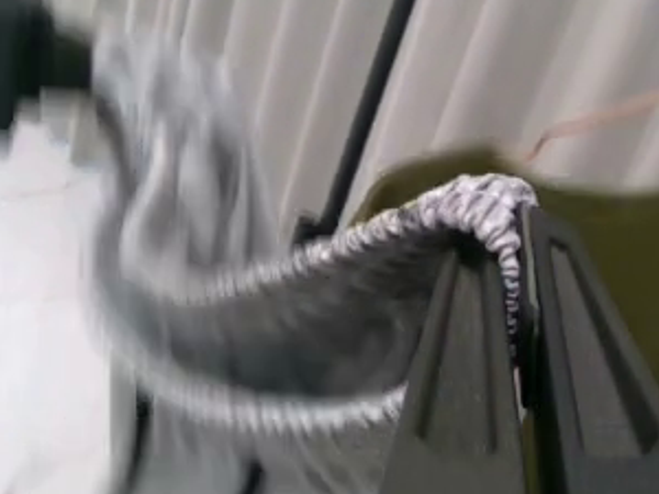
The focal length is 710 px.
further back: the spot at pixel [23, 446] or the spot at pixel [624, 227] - The spot at pixel [23, 446].
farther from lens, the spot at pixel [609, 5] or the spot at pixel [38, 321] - The spot at pixel [38, 321].
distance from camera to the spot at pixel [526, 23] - 4.2 ft.
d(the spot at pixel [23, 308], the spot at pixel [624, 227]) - 5.2 ft.
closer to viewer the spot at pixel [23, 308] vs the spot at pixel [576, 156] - The spot at pixel [576, 156].
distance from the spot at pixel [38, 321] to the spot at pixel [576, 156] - 4.2 ft.
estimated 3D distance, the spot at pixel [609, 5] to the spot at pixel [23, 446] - 4.4 ft.
